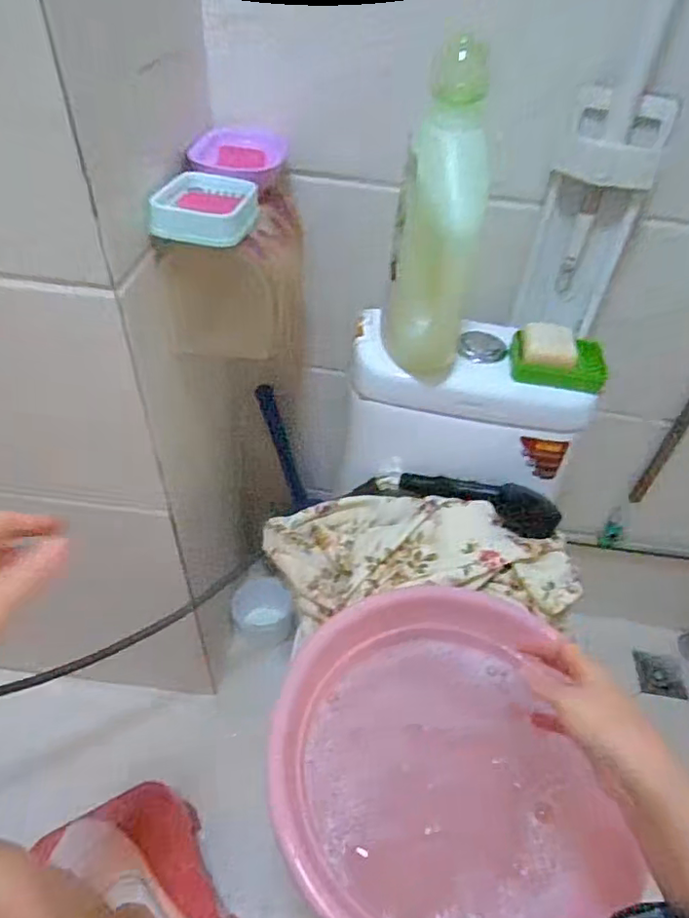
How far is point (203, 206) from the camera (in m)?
0.549
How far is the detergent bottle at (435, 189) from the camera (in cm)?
60.1
